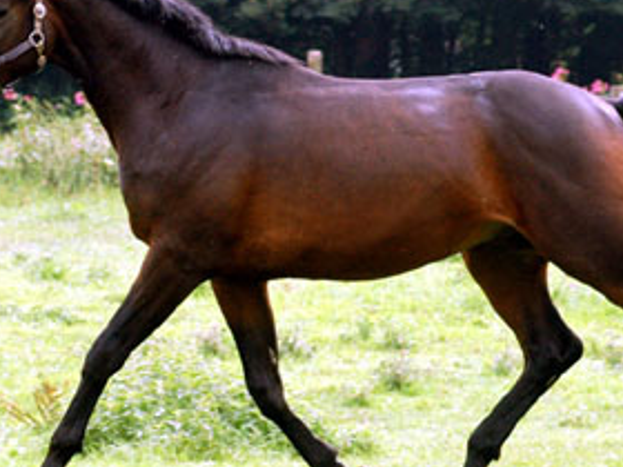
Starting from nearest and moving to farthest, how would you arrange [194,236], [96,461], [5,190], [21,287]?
[194,236] → [96,461] → [21,287] → [5,190]

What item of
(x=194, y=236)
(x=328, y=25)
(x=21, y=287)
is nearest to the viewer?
(x=194, y=236)

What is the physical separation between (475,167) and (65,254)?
663 inches

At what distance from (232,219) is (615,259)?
1547 mm

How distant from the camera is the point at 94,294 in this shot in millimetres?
25861

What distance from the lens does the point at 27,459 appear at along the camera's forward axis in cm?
1625

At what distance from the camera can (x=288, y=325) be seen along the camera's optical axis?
24.4m

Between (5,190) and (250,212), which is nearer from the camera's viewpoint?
(250,212)

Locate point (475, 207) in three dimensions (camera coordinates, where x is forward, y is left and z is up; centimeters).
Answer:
(1282, -66, 10)

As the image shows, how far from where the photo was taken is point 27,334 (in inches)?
897

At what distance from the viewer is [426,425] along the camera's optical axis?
62.0 feet

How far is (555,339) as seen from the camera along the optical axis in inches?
546

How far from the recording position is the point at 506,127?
12788mm

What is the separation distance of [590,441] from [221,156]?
524 cm

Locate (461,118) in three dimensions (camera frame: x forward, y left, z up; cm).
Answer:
(1291, -61, 47)

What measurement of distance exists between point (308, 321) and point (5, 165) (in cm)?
1465

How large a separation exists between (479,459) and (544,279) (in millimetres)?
925

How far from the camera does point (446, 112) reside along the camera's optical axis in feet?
42.5

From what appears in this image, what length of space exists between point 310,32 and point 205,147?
210 ft

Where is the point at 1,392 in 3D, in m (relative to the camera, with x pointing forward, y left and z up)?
(19.51, 1.91, -0.98)

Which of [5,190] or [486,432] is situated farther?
[5,190]

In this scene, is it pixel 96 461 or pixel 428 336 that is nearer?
pixel 96 461

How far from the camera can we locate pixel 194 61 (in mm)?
13368
